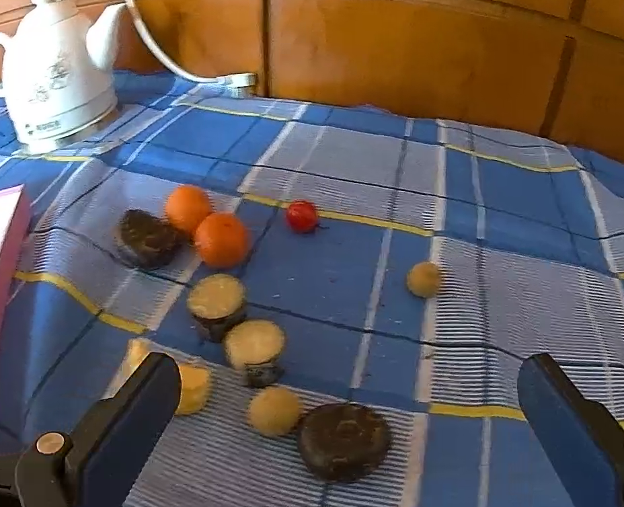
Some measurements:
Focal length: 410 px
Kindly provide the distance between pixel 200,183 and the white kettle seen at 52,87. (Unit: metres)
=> 0.233 meters.
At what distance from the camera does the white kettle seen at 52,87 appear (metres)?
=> 0.377 meters.
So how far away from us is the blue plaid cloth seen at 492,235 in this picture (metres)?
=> 0.327 meters.
